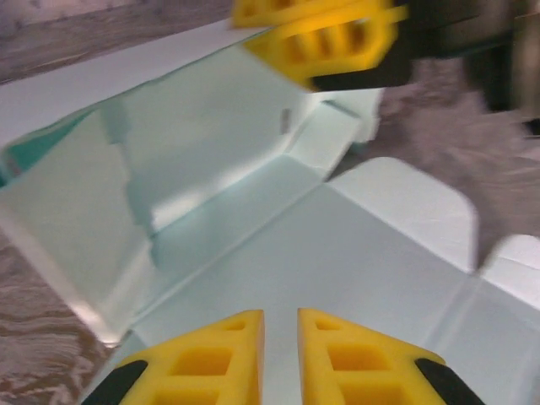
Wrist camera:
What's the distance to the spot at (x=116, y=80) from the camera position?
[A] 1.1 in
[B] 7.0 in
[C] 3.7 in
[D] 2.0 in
C
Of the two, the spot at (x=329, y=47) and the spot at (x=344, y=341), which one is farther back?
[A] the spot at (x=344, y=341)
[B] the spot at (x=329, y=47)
B
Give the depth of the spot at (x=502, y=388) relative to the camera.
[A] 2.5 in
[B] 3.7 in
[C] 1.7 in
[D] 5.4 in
D
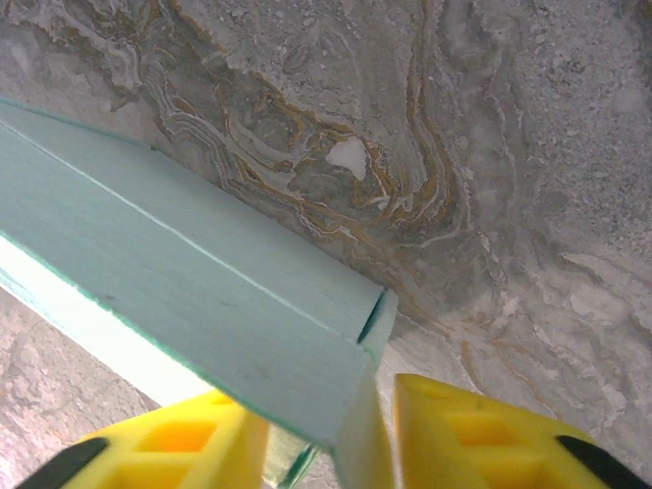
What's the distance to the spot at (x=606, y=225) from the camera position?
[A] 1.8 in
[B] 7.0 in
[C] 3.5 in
B
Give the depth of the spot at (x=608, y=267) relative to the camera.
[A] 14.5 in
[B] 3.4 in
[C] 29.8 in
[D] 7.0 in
D
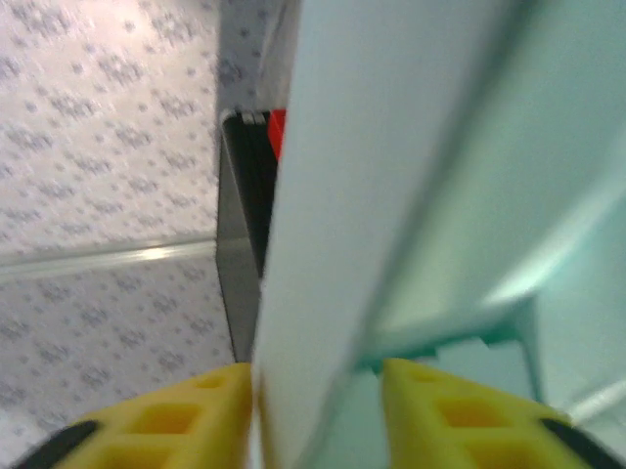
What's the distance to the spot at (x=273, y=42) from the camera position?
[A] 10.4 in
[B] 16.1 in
B
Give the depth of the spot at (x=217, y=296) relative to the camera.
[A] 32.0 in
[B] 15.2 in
A
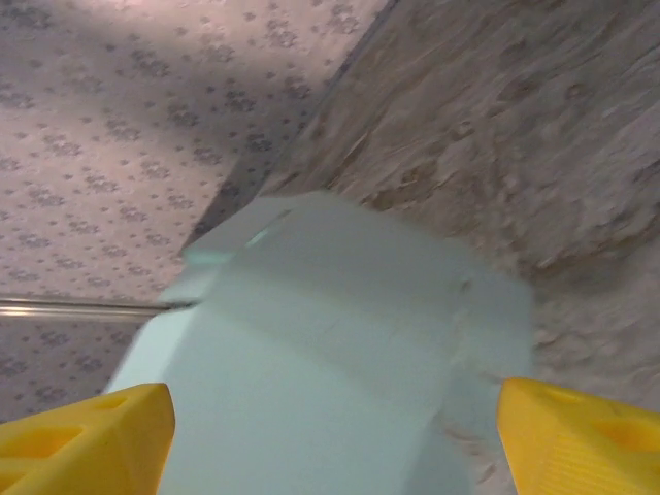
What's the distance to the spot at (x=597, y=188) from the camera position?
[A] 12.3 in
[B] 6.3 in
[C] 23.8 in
A
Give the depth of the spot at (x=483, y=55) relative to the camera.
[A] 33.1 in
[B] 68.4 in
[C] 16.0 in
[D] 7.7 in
C
